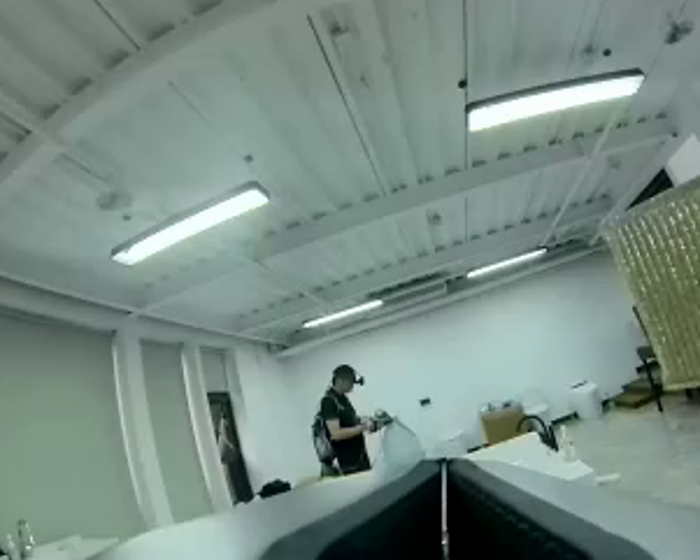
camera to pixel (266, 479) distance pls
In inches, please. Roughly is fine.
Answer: That's 176 inches.
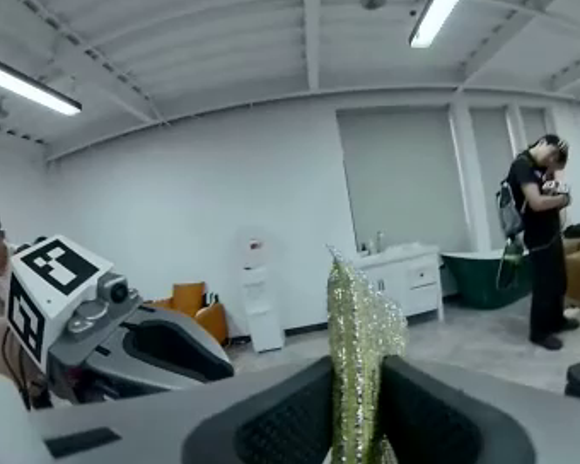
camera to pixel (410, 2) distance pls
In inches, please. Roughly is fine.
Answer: That's 61 inches.
